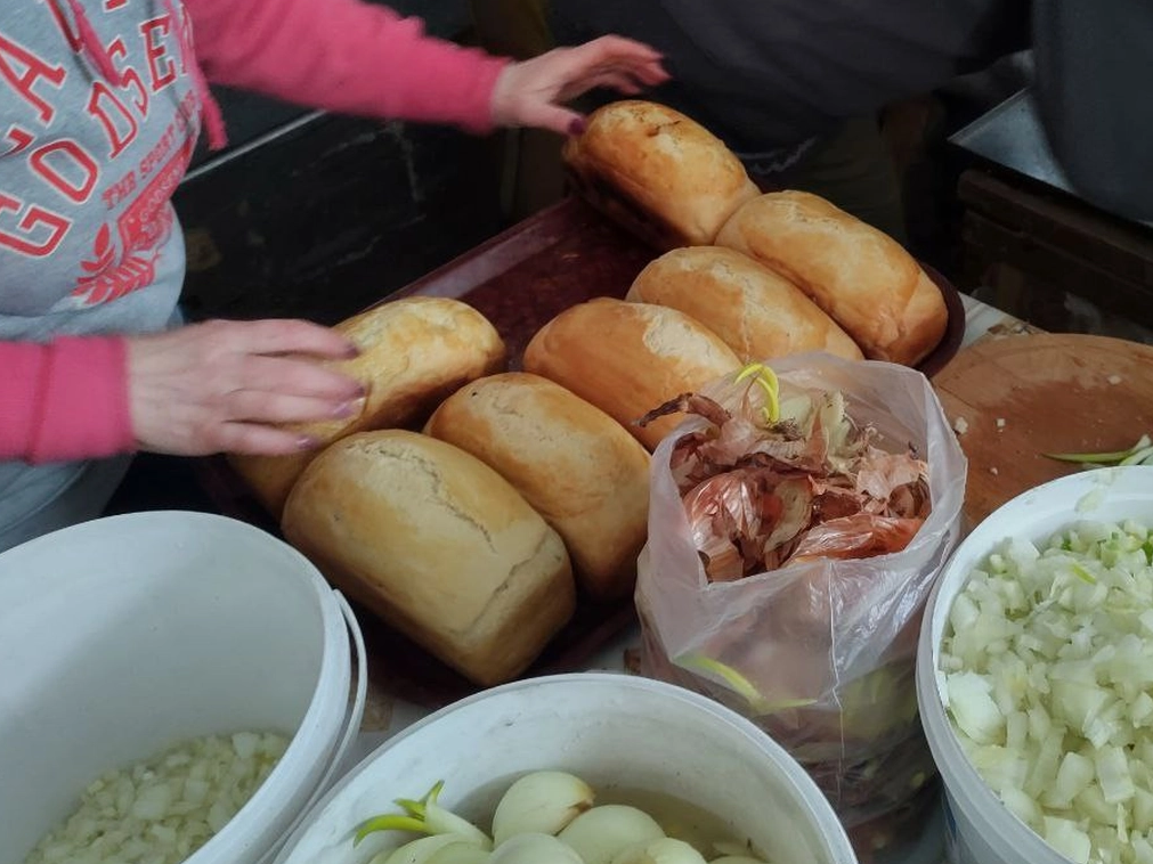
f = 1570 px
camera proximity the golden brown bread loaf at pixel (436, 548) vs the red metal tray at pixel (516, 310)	golden brown bread loaf
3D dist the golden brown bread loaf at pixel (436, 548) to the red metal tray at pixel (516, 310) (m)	0.32
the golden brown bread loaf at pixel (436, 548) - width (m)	0.11
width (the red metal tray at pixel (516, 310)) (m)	0.40
